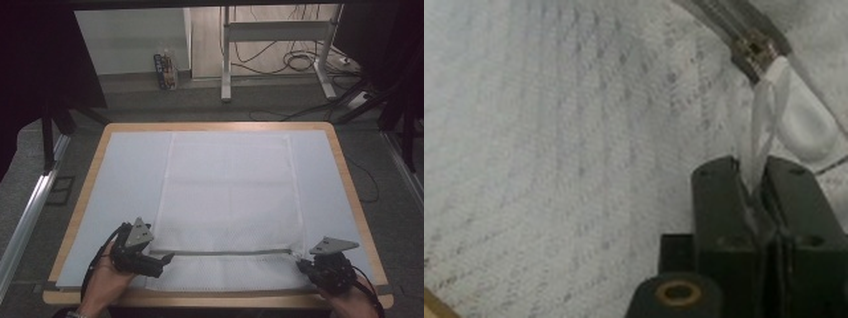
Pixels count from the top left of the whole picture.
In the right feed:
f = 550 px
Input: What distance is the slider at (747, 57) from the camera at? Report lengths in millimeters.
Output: Approximately 127 millimeters
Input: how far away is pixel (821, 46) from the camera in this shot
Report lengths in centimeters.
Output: Approximately 13.1 centimeters
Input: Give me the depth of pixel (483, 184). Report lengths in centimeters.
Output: Approximately 14.8 centimeters
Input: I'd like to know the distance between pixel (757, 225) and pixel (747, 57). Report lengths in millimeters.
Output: Approximately 53 millimeters
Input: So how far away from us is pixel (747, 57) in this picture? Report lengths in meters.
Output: Approximately 0.127 meters
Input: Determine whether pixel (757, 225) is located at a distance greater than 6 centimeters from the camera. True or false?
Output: True
